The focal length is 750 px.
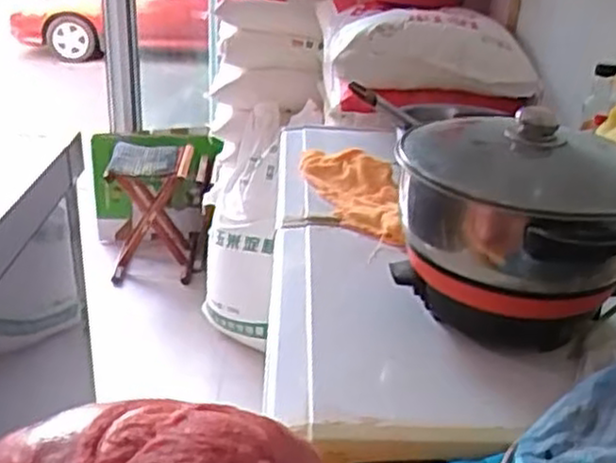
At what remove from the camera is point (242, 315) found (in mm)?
2285

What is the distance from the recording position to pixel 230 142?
2470 mm

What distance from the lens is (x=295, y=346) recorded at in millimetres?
1274

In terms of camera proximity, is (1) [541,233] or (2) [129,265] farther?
(2) [129,265]

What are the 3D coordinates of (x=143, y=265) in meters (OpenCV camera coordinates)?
(-0.626, 0.128, 2.886)

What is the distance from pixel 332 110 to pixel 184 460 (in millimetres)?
1280

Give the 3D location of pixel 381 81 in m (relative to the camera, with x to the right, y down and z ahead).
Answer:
(0.162, -0.329, 1.638)

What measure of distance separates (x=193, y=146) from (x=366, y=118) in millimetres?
1359

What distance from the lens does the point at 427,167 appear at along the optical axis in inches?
30.73

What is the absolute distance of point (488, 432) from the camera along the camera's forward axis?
696 millimetres

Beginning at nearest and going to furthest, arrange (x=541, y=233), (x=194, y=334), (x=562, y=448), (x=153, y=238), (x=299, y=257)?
1. (x=562, y=448)
2. (x=541, y=233)
3. (x=299, y=257)
4. (x=194, y=334)
5. (x=153, y=238)

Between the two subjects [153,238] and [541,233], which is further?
[153,238]

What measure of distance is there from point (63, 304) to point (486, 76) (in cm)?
139.5

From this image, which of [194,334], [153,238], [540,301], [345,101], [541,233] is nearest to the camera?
[541,233]

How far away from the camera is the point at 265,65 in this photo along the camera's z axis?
2.351 meters

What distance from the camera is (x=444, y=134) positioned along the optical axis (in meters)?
0.848

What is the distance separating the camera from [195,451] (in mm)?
452

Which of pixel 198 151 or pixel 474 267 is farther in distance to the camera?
pixel 198 151

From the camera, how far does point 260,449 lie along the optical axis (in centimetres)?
48.2

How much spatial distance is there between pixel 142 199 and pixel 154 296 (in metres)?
0.363

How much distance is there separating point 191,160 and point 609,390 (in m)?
2.392

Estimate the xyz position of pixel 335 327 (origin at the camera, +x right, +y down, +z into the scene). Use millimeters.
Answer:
(38, 131, 1022)

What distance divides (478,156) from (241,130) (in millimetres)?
1699
